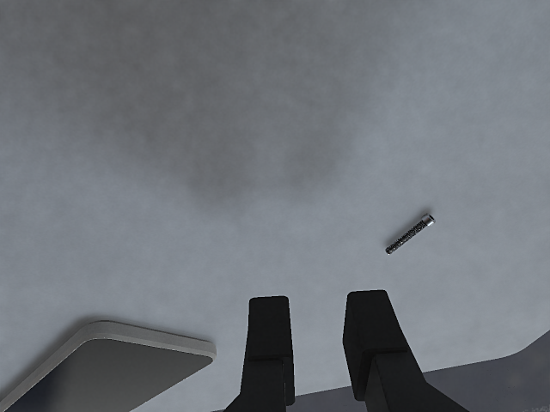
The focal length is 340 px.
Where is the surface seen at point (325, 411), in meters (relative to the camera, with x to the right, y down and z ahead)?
(0.081, 0.332, 0.545)

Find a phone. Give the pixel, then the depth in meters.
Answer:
(110, 370), 0.168 meters

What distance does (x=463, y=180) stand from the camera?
0.393 ft

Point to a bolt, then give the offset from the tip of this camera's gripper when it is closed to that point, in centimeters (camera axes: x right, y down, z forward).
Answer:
(412, 231), offset (4.2, -2.4, 3.2)

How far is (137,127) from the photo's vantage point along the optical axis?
0.09 meters

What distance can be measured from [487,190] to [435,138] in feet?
0.13

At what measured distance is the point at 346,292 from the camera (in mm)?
167

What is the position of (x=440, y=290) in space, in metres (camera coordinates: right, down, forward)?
(0.089, 0.046, 0.182)

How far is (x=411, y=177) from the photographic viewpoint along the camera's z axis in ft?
0.37

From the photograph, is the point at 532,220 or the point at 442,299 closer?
the point at 532,220

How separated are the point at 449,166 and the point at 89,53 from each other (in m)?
0.11

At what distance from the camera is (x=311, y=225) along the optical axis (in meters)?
0.12

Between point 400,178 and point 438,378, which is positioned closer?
point 400,178

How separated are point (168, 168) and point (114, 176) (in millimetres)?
15

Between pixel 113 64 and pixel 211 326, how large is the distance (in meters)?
0.13

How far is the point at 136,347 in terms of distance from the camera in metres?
0.15

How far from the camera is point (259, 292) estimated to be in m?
0.15

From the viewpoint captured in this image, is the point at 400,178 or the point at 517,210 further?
the point at 517,210

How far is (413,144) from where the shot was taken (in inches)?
4.08
